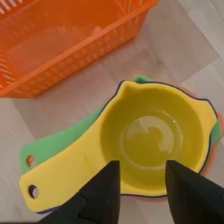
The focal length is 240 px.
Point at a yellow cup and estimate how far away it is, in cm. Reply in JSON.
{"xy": [153, 139], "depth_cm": 18.8}
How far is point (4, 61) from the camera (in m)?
0.227
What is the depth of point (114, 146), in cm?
17.5
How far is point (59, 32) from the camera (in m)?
0.236
